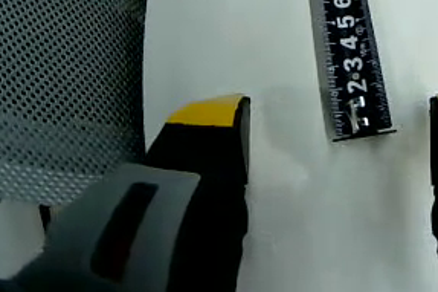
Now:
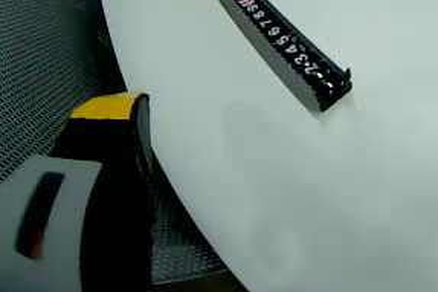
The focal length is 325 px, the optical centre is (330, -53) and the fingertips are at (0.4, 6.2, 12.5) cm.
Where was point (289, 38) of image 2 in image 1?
[354, 25]
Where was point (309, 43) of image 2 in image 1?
[373, 48]
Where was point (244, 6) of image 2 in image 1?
out of view
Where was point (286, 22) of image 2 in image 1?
out of view
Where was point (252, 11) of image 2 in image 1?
out of view
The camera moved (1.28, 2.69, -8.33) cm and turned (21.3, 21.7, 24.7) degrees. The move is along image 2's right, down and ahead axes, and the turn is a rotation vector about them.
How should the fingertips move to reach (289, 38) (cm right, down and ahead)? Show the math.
In image 1: (354, 25)
Lens distortion: small
Corrected for the turn = (354, 25) rotated by (-21.3, -21.7, -24.7) degrees = (291, 181)
Parallax in y = 181 − 38 = 143 px
Pixels from centre = 181 − (-53) = 234 px
Depth = (focal length × move down − pixels from centre × move ahead) / parallax = (325 × 2.69 − 234 × (-8.33)) / 143 = (874.25 − (-1949.22)) / 143 = 2823.47 / 143 = 19.7 cm
Right of the camera ≈ -2.6 cm
Down from the camera ≈ 5.7 cm
From the fingertips = (right, down, depth) − fingertips = (-2.6, 5.7, 19.7) − (0.4, 6.2, 12.5) = (-3.0, -0.5, 7.2) cm
Between the fingers? no
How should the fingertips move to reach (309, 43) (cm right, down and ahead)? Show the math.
In image 1: (373, 48)
Lens distortion: small
Corrected for the turn = (373, 48) rotated by (-21.3, -21.7, -24.7) degrees = (324, 195)
Parallax in y = 195 − 43 = 152 px
Pixels from centre = 195 − (-53) = 248 px
Depth = (focal length × move down − pixels from centre × move ahead) / parallax = (325 × 2.69 − 248 × (-8.33)) / 152 = (874.25 − (-2065.84)) / 152 = 2940.09 / 152 = 19.3 cm
Right of the camera ≈ -1.3 cm
Down from the camera ≈ 5.9 cm
From the fingertips = (right, down, depth) − fingertips = (-1.3, 5.9, 19.3) − (0.4, 6.2, 12.5) = (-1.7, -0.3, 6.8) cm
Between the fingers? no
